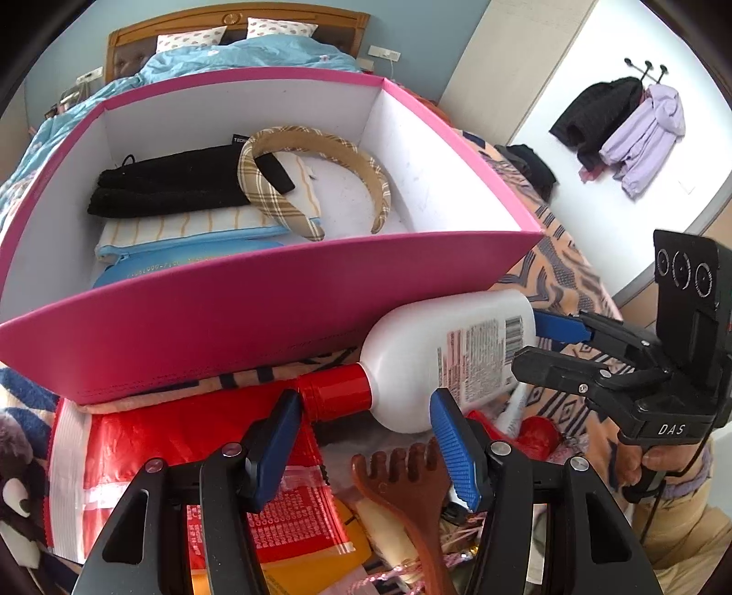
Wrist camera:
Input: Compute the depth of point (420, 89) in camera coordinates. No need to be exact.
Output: 167 cm.
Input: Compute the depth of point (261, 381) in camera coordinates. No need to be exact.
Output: 15 cm.
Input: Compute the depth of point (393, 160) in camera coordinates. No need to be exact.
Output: 24 cm.
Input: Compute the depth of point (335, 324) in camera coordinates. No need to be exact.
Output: 14 cm.
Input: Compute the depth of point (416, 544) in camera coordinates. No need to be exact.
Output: 11 cm.
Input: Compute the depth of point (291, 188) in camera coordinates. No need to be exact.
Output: 21 cm.
